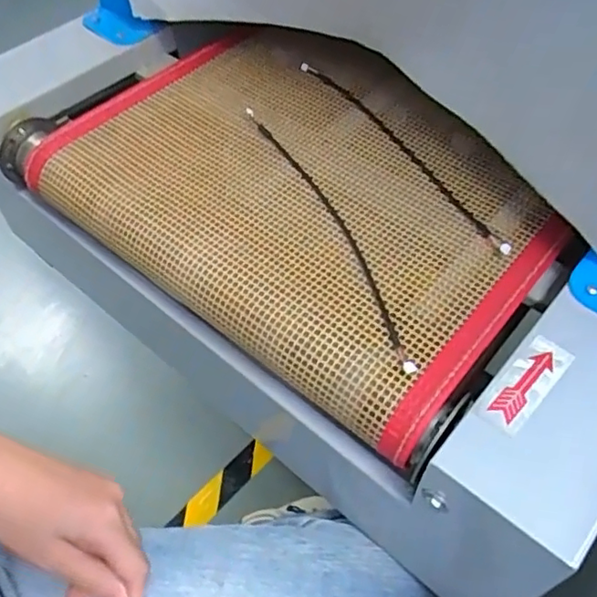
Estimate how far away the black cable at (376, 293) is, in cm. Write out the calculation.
Edge pixels: (248, 107), (413, 375)
Real size ≈ 23.7 cm
Size in the image = √((413 - 248)² + (375 - 107)²) = 315 px
Focal length ≈ 600 px
Depth = focal length × real size / size in the image = 600 × 23.7 / 315 = 45.1 cm
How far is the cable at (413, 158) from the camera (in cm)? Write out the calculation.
Edge pixels: (307, 64), (512, 251)
Real size ≈ 23.6 cm
Size in the image = √((512 - 307)² + (251 - 64)²) = 277 px
Depth = focal length × real size / size in the image = 600 × 23.6 / 277 = 51.1 cm
